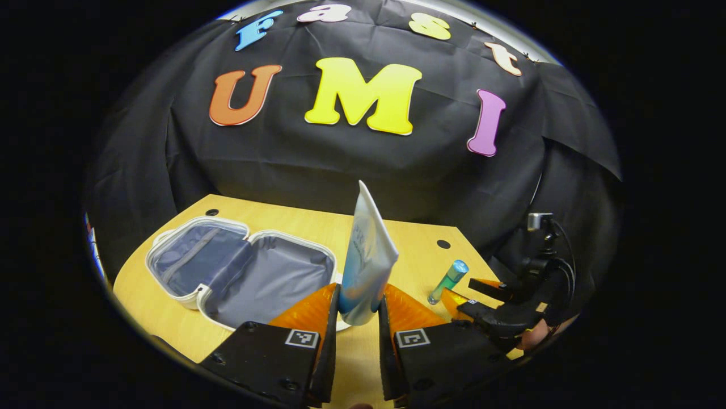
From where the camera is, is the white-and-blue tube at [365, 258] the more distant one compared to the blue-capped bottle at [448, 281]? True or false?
false

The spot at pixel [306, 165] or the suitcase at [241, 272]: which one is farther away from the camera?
the spot at pixel [306, 165]

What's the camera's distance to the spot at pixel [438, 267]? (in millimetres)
~440 millimetres

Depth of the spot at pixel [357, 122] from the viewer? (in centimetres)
~48.8 centimetres

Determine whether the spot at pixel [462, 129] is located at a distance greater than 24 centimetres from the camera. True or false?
true

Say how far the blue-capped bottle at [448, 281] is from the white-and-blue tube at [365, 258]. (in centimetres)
~28.3 centimetres

